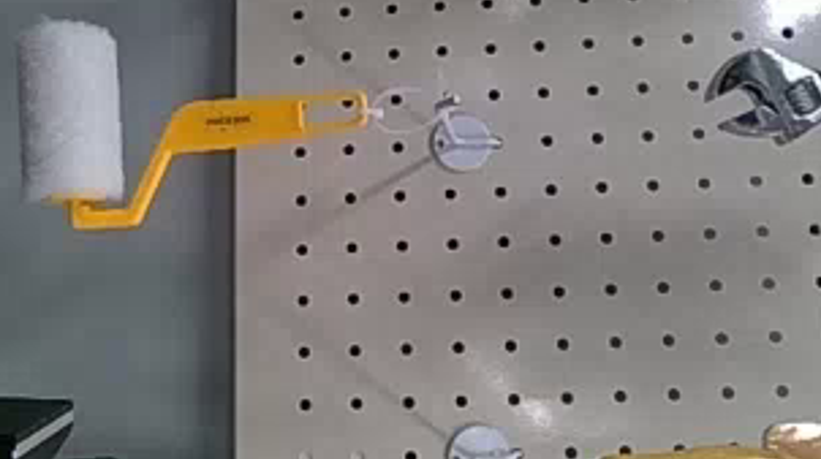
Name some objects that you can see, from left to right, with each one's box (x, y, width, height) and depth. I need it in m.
- yellow handled brush: [19, 22, 351, 209], 0.253 m
- white pegboard hook: [430, 92, 73, 82], 0.345 m

